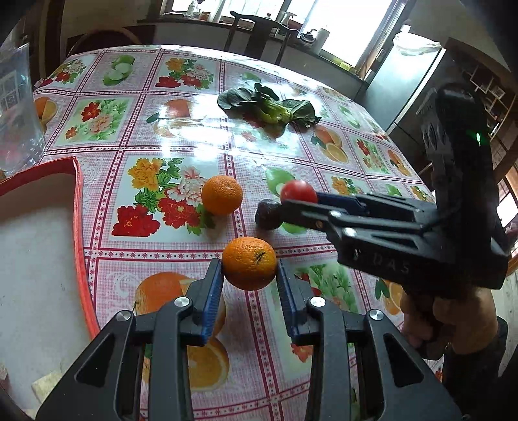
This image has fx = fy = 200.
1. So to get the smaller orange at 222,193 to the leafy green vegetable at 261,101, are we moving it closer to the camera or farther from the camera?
Farther.
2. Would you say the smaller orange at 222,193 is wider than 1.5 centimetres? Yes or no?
Yes.
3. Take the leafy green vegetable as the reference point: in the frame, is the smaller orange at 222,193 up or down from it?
Down.
